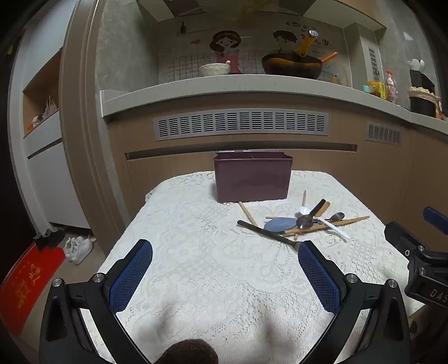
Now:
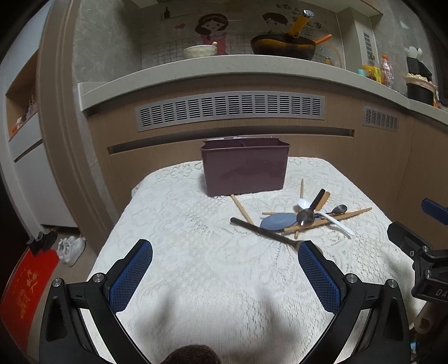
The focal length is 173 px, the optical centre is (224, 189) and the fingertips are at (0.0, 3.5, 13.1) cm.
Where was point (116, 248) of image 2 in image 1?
[129, 243]
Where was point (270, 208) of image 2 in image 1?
[274, 214]
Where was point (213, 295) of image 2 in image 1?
[218, 283]
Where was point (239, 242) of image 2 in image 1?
[244, 241]
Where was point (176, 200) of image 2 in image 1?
[189, 204]
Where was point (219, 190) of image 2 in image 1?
[228, 197]
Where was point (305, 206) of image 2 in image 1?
[305, 213]
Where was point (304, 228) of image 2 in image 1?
[303, 231]
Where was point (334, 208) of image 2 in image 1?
[332, 215]
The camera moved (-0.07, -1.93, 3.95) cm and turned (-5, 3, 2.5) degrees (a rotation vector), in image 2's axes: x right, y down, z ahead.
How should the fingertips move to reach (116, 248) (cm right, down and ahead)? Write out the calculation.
Match in image 1: (129, 243)
Lens distortion: too large to triangulate
Depth ≈ 25.5 cm
Right of the camera ≈ -19.7 cm
Down from the camera ≈ 10.8 cm
From the fingertips = (right, down, depth) − fingertips = (-19.7, 10.8, 25.5) − (0.0, 3.5, 13.1) = (-19.7, 7.3, 12.4) cm
Would closing now pinch that exact spot? no
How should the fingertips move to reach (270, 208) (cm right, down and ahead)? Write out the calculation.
Match in image 1: (274, 214)
Lens distortion: small
Without the rotation = (274, 214) rotated by (5, -3, -2.5) degrees = (265, 197)
Disparity in y = 197 − 208 = -11 px
Pixels from centre = 197 − 189 = 8 px
Depth = (focal length × move down − pixels from centre × move ahead) / disparity = (173 × (-1.93) − 8 × 3.95) / (-11) = (-333.89 − 31.6) / (-11) = -365.49 / (-11) = 33.2 cm
Right of the camera ≈ 9.1 cm
Down from the camera ≈ 3.8 cm
From the fingertips = (right, down, depth) − fingertips = (9.1, 3.8, 33.2) − (0.0, 3.5, 13.1) = (9.1, 0.3, 20.1) cm
Would closing now pinch that exact spot? no
